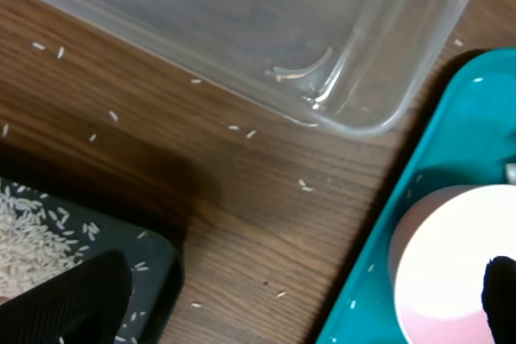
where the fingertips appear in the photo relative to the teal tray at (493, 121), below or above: below
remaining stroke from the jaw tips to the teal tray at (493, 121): 16 centimeters
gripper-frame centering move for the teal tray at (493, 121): 13 centimeters right, then 3 centimeters down
